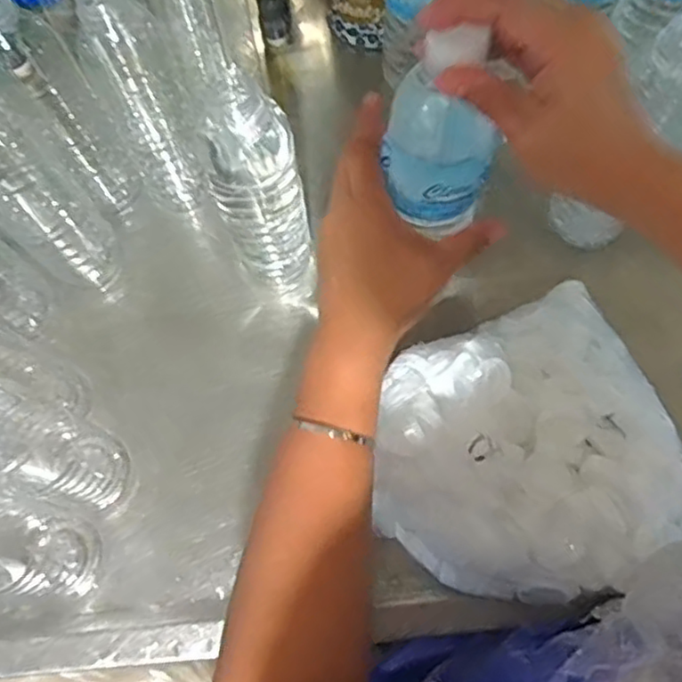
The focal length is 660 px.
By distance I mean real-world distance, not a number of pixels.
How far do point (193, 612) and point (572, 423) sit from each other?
294mm

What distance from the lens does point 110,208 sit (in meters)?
0.583

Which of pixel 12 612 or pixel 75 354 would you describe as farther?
pixel 75 354

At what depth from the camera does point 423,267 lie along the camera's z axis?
15.65 inches

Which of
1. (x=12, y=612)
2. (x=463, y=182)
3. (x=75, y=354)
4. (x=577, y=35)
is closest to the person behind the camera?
(x=577, y=35)

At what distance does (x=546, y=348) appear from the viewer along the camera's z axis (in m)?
0.471

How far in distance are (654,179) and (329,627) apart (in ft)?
0.874

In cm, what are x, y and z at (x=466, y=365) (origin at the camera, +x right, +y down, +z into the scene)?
(8.3, 1.6, 43.7)

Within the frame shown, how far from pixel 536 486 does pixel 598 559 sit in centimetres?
5.8

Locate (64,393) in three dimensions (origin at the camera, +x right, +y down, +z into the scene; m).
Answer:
(-0.224, 0.042, 0.531)

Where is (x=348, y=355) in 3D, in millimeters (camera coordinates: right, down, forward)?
(4, 8, 382)

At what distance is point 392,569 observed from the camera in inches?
18.74

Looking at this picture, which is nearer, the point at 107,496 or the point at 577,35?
the point at 577,35

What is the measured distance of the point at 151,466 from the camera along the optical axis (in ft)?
1.683

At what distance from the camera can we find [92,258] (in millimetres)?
561

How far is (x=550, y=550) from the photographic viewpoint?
425mm

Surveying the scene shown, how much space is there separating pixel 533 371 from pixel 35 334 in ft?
1.328

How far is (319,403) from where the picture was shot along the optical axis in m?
0.373

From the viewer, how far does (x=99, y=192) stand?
0.568 meters

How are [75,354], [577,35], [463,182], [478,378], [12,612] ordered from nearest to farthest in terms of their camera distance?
[577,35] < [463,182] < [478,378] < [12,612] < [75,354]

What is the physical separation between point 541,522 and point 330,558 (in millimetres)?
167

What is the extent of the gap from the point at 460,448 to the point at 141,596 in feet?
0.842
